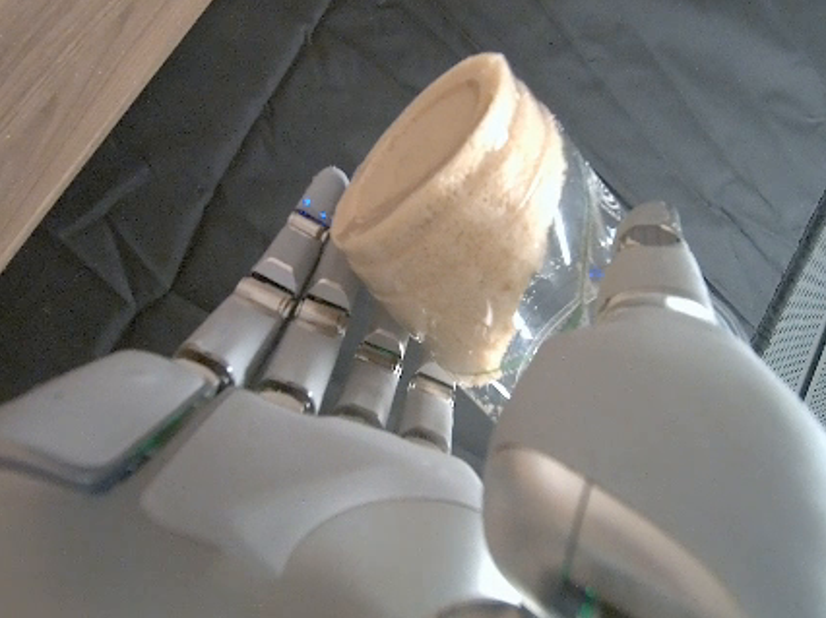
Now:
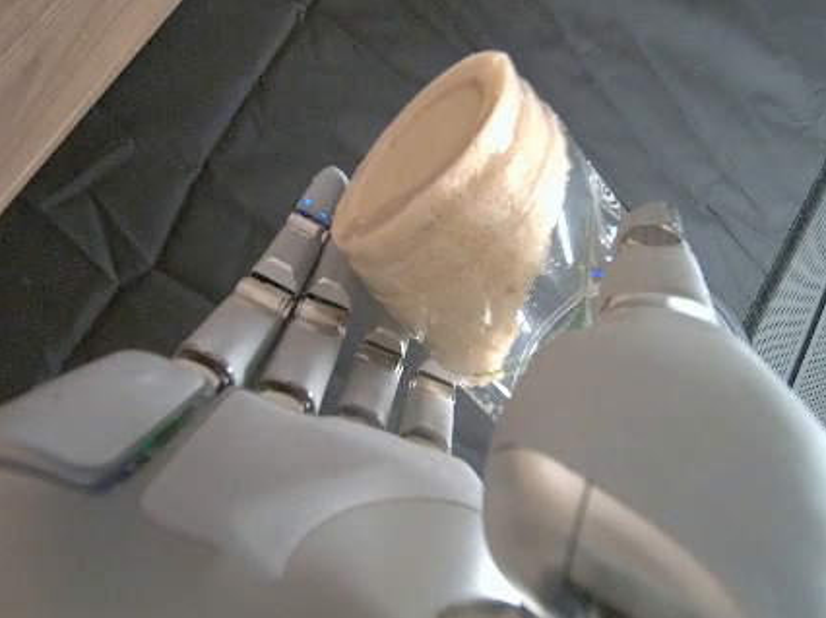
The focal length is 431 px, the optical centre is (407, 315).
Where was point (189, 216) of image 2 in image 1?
[202, 239]
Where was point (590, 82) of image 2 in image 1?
[599, 88]
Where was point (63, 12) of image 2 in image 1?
[78, 52]
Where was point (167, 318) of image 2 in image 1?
[184, 341]
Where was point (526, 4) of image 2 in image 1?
[533, 13]
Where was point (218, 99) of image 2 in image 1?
[228, 123]
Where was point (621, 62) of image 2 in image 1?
[630, 67]
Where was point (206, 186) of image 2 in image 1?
[219, 209]
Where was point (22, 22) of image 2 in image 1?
[40, 66]
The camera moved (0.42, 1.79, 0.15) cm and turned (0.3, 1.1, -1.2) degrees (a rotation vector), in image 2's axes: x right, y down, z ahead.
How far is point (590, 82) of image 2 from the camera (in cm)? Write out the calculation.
In image 1: (599, 88)
Lens distortion: small, but non-square pixels can throw off triangulation
Depth ≈ 56.8 cm
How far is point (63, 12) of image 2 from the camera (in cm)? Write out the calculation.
In image 1: (78, 52)
Lens distortion: small, but non-square pixels can throw off triangulation
Depth ≈ 28.1 cm
